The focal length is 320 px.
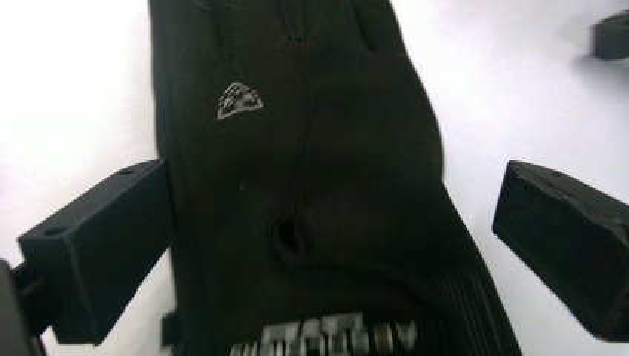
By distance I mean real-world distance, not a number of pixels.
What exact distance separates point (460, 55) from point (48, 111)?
0.190 metres

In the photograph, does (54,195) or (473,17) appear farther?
(473,17)

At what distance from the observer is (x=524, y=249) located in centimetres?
6.2

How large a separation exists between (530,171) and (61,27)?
0.656 feet

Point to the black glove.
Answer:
(312, 184)

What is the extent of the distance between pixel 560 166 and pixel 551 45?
0.069 meters

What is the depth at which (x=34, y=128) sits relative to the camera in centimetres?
13.4

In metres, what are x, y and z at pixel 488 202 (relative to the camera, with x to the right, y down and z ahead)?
(0.072, 0.010, 0.132)

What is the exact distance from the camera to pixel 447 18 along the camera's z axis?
0.543ft

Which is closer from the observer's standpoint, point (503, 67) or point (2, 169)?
point (2, 169)

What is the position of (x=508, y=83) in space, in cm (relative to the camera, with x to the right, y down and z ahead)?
(9.3, -4.5, 15.4)

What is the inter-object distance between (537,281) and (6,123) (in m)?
0.224

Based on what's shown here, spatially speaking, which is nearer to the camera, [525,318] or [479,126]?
[525,318]

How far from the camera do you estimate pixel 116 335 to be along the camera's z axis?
0.356ft

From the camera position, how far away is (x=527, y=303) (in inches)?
4.72

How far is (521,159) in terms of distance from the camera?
0.140 m

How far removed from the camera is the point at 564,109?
0.495 ft

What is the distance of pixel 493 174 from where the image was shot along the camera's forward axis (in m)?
0.137
